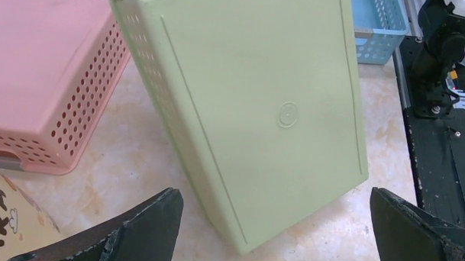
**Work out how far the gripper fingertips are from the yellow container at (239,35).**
Around 17.0 centimeters to the yellow container at (239,35).

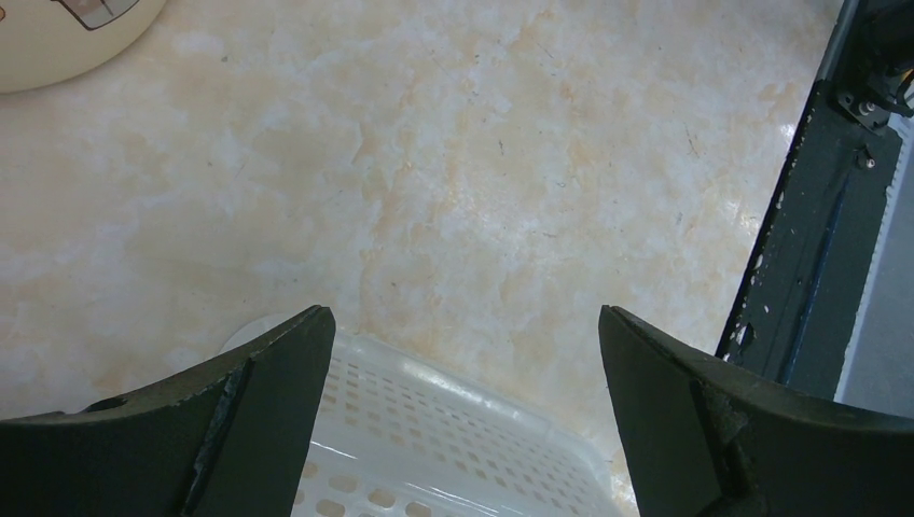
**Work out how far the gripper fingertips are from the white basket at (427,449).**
Around 8.2 centimeters to the white basket at (427,449).

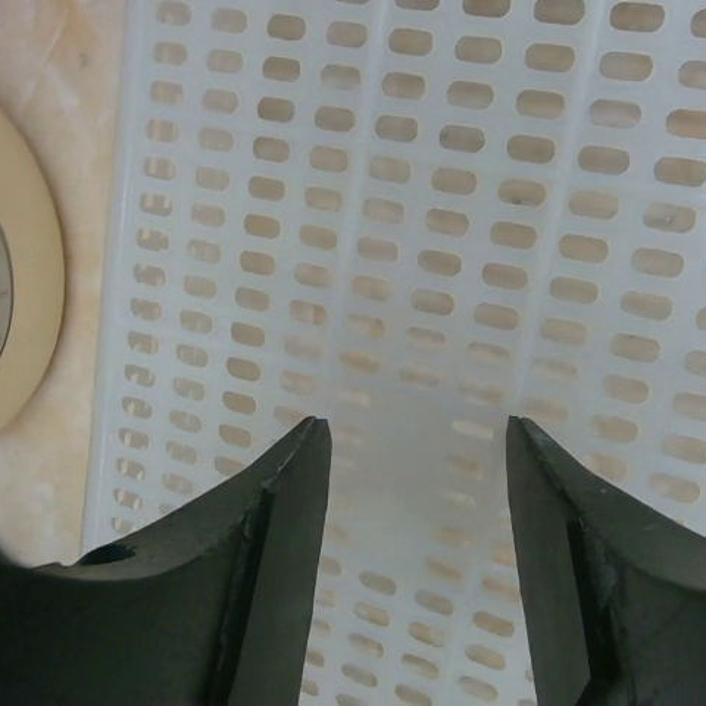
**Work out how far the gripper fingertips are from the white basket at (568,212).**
Around 12.2 centimeters to the white basket at (568,212).

